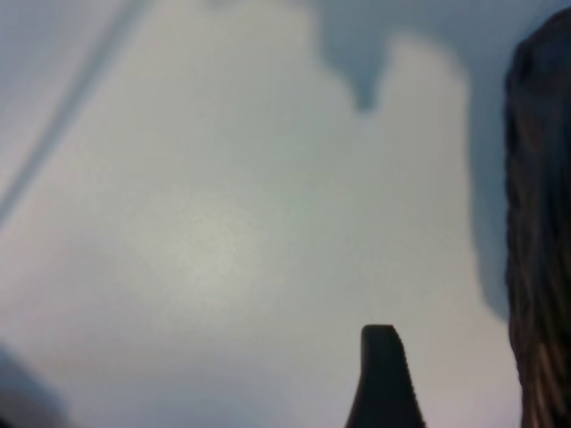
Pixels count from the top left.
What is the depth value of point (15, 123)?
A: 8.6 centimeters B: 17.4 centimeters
B: 17.4 centimeters
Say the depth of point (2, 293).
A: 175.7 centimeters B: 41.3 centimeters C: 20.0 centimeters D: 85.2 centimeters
C: 20.0 centimeters
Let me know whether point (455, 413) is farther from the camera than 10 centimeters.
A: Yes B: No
A: Yes
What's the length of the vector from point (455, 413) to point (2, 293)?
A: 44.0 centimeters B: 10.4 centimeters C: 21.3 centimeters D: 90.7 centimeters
C: 21.3 centimeters
